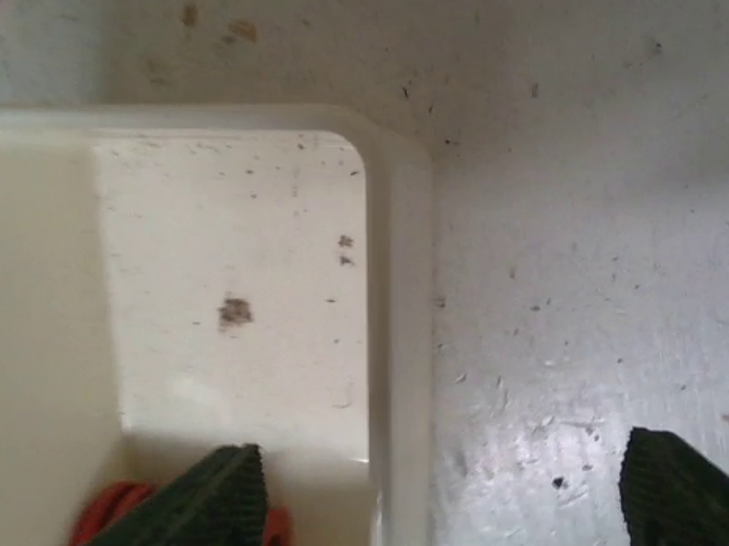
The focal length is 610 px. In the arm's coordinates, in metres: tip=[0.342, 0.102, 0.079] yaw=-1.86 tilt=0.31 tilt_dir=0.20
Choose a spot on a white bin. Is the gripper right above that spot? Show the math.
White bin: pixel (96, 232)
Going straight down, the gripper lands at: (472, 342)
Error right in the picture ~ -0.102 m
Error up in the picture ~ 0.028 m
Picture right, in the arm's axes = (cos(yaw), sin(yaw)) = (cos(-1.86), sin(-1.86)) = (-0.285, -0.958)
Picture up, in the arm's axes = (-sin(yaw), cos(yaw)) = (0.958, -0.285)
Move = error right * picture right + error up * picture up = -0.102 * (-0.285, -0.958) + 0.028 * (0.958, -0.285) = (0.056, 0.090) m
Target = tip + move = (0.342, 0.102) + (0.056, 0.090) = (0.398, 0.192) m
Distance to move = sqrt(0.056**2 + 0.090**2) = 0.106 m
Lined up (within 0.02 m)? 0.106 >= 0.02, so no
